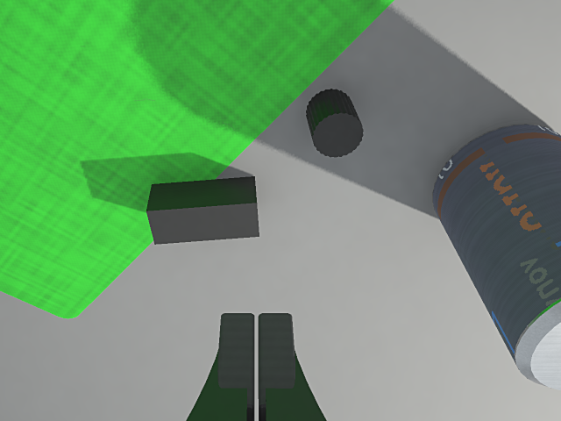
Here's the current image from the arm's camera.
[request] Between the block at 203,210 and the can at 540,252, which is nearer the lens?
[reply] The can.
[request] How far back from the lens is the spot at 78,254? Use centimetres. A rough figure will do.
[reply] 29 cm.
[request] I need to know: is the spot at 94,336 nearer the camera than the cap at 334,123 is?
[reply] No.
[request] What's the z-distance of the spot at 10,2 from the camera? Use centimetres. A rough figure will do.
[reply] 20 cm.
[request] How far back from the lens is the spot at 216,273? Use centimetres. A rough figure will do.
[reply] 31 cm.
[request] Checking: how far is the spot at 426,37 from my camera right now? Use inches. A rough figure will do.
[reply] 9 in.
